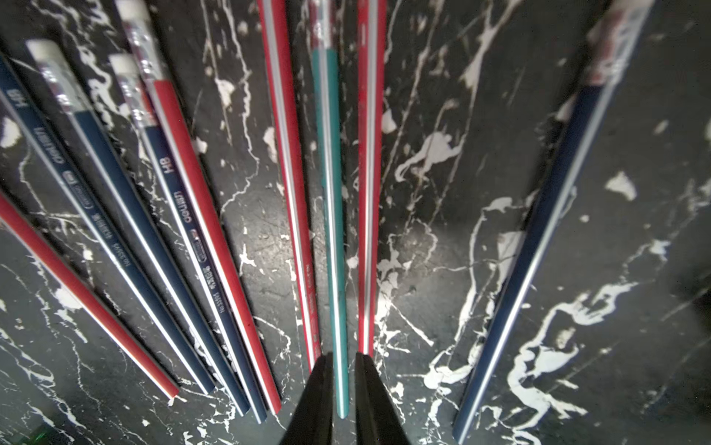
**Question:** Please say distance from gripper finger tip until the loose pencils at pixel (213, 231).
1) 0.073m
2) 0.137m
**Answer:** 1

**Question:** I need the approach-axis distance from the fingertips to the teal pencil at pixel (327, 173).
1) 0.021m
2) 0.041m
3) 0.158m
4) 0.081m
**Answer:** 1

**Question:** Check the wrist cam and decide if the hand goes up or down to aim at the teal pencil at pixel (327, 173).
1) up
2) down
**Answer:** 1

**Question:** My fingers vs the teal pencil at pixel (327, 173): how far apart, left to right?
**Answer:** left 0.007m

